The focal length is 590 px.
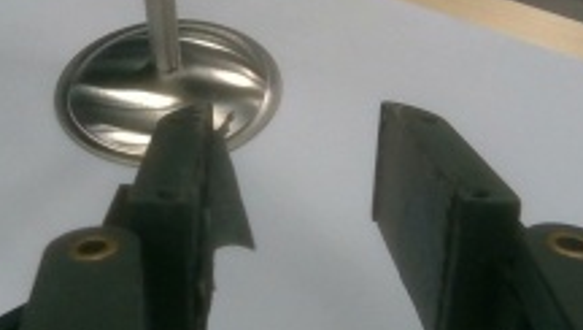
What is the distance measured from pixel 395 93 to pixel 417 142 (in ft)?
1.02

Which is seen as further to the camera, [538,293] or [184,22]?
[184,22]

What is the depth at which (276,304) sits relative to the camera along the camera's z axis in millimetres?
282

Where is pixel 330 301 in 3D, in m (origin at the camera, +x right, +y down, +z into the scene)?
(0.018, 0.063, 0.285)

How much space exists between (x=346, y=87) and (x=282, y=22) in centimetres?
8.4

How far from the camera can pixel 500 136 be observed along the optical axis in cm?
37.1

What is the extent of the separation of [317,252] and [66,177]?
144 mm

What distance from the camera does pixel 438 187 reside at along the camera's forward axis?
8.0 cm

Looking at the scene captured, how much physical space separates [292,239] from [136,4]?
242 millimetres

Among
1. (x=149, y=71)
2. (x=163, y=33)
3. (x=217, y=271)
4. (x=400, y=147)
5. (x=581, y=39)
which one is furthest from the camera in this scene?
(x=581, y=39)

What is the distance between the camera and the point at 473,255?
77 mm

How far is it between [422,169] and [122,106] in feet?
0.97

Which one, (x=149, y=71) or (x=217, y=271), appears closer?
(x=217, y=271)

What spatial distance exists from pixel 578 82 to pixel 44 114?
0.35 m

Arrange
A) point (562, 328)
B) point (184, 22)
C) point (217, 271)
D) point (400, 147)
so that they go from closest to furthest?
point (562, 328) < point (400, 147) < point (217, 271) < point (184, 22)

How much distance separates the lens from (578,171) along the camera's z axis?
0.36m

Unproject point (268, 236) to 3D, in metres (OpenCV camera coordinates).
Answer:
(-0.013, 0.036, 0.307)

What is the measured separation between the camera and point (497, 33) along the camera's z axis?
1.465 feet

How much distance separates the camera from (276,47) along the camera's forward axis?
0.42 meters

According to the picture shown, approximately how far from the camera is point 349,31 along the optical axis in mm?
436

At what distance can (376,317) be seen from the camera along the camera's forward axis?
0.925 feet

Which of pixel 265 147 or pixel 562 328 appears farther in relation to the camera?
pixel 265 147

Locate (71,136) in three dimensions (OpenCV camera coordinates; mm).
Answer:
(-131, -17, 339)
